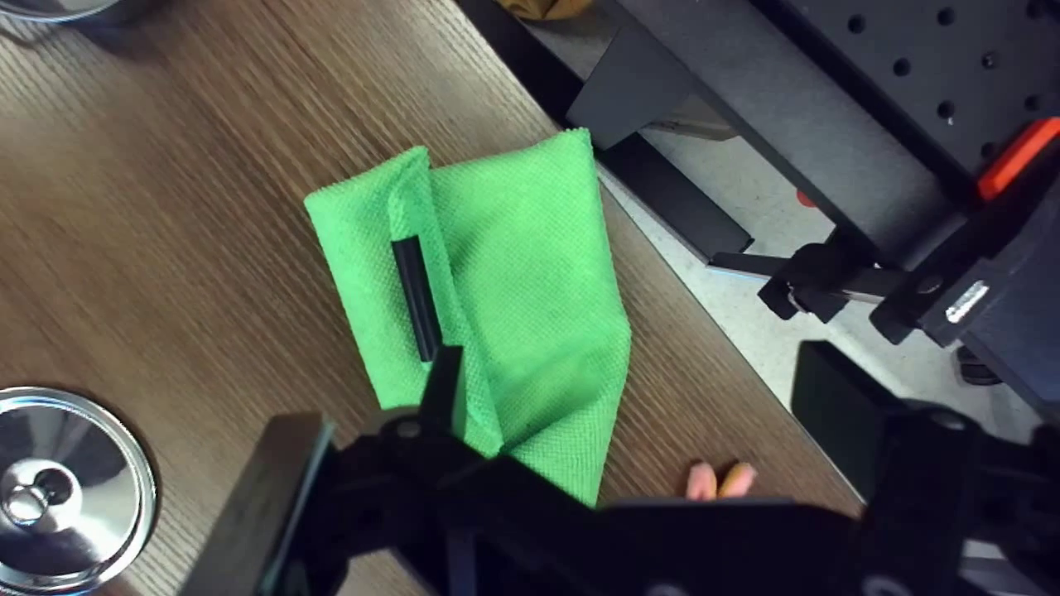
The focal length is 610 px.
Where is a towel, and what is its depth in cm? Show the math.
Position in the image: (502, 212)
Edges: (361, 356), (620, 301)
Span in the image = sqrt((620 - 361)^2 + (356 - 301)^2) = 265 px
Real span: about 10.7 cm
Depth = focal length * real span / span in the image = 610 * 10.7 / 265 = 24.6 cm
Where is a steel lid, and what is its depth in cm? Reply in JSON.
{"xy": [75, 468], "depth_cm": 26.2}
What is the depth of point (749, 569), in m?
0.083
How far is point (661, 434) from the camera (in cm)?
27.2
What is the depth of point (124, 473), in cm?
26.4
